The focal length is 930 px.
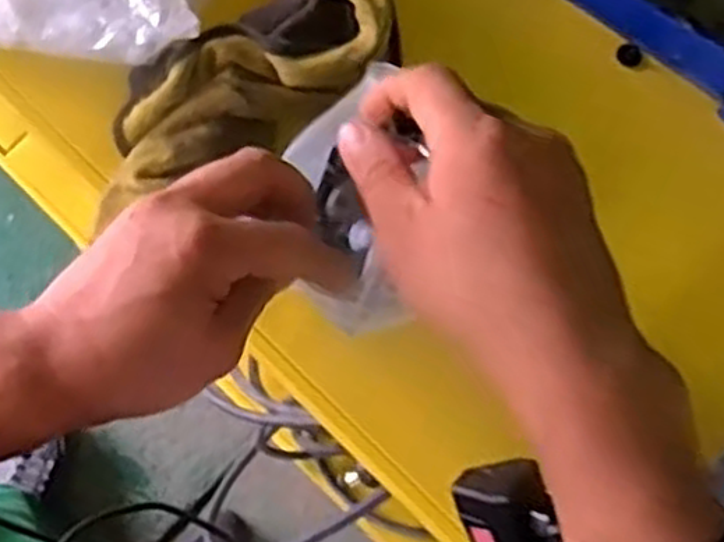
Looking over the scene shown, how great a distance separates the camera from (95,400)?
0.345 meters

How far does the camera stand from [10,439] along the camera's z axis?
331 mm

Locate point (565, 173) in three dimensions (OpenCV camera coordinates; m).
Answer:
(0.073, -0.037, 0.363)

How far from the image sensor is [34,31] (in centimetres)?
57.9

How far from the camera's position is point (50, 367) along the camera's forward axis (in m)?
0.332

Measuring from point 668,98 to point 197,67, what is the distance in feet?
1.065

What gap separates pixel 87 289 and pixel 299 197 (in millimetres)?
100

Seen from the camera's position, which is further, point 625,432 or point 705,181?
point 705,181

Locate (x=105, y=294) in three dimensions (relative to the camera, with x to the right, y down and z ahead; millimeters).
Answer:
(-98, 9, 345)

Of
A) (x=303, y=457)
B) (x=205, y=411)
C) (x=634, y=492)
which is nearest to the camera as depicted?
(x=634, y=492)

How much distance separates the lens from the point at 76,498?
1.330 meters

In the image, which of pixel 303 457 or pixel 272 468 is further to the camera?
pixel 272 468

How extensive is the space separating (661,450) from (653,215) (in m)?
0.349

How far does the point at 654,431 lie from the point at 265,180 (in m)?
0.169

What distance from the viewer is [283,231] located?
37.6 cm

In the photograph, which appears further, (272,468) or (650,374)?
(272,468)

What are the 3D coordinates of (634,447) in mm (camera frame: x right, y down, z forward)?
(85, 57, 329)

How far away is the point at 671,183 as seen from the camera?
2.160ft

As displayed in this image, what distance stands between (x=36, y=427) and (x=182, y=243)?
0.289ft

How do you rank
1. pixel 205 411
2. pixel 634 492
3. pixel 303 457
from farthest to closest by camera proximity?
1. pixel 205 411
2. pixel 303 457
3. pixel 634 492

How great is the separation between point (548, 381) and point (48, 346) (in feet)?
0.588

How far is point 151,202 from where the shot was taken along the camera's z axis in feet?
1.165

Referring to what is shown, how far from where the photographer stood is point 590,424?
33.0 centimetres
